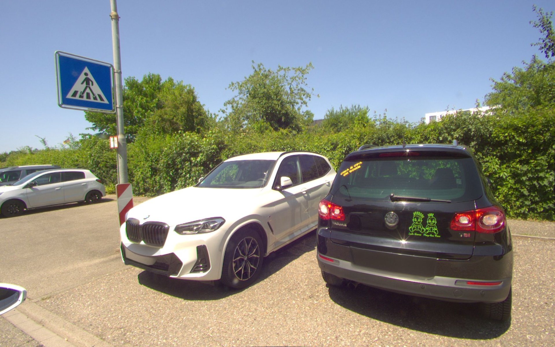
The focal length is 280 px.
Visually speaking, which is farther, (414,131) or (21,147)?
(21,147)

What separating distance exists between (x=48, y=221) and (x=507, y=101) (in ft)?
47.5

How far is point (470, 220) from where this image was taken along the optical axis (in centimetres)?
223

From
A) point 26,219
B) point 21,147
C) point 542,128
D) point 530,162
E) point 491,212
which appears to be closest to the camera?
point 491,212

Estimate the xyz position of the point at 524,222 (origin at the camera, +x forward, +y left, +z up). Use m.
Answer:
(6.37, -5.54, -0.95)

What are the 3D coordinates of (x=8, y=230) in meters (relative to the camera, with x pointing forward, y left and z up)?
(7.38, 7.00, -1.30)

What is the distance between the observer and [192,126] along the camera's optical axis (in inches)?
682

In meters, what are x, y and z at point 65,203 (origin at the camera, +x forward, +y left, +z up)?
(10.91, 8.17, -0.91)

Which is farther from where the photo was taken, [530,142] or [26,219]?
[26,219]

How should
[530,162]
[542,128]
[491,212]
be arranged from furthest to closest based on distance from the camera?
1. [530,162]
2. [542,128]
3. [491,212]

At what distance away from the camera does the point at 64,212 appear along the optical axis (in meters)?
9.67

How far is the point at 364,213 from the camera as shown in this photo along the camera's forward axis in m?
2.51

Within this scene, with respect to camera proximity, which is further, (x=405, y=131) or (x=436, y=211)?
(x=405, y=131)

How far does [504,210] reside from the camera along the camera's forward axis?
223 cm

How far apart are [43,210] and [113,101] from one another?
8640 mm

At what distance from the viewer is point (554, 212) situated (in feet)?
19.7

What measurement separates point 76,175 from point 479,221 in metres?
14.3

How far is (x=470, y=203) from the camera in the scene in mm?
2237

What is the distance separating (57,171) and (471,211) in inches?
515

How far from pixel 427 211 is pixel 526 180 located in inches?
221

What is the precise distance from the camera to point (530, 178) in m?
6.15

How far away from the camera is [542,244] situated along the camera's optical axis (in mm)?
4830

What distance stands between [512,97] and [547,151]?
11.3ft
